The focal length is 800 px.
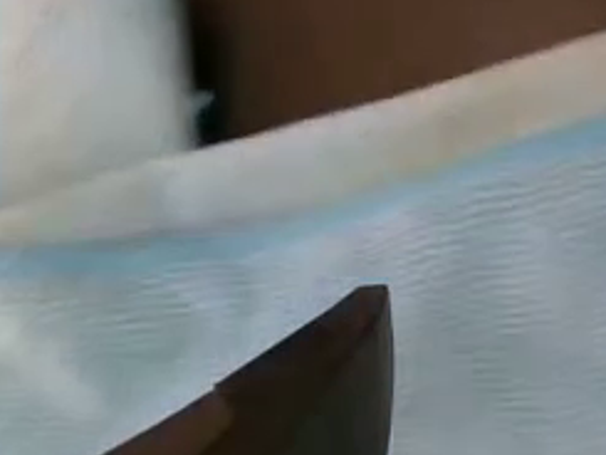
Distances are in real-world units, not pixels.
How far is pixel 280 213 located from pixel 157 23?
2.05 inches

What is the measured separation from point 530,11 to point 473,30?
0.042 feet

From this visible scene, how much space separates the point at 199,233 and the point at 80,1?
0.060 m

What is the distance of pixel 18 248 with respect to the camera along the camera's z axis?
0.172 m

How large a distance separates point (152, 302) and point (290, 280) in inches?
1.06

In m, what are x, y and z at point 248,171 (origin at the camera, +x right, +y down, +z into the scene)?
(-0.011, -0.012, 0.175)

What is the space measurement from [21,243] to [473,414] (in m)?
0.095

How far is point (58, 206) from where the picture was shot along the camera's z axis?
0.179 metres

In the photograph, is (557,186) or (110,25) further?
(110,25)

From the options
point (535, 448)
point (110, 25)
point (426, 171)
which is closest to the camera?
point (535, 448)

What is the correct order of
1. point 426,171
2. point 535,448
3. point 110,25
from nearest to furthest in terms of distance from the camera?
point 535,448 < point 426,171 < point 110,25

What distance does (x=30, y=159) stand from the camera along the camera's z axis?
192 millimetres

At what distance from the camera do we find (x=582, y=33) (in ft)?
0.510

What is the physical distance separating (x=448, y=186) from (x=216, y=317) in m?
0.052

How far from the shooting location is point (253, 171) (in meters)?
0.175

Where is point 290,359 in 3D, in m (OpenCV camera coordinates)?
(-0.001, 0.013, 0.085)

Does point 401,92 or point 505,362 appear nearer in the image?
point 505,362

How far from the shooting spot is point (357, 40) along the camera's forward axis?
180 millimetres

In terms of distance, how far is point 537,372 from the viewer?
13.9 centimetres

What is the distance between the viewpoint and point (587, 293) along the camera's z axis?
0.455 feet

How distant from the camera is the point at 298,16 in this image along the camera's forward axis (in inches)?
7.43

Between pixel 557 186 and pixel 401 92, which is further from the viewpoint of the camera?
pixel 401 92

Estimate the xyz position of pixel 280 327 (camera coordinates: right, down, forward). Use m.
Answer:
(-0.003, 0.019, 0.160)
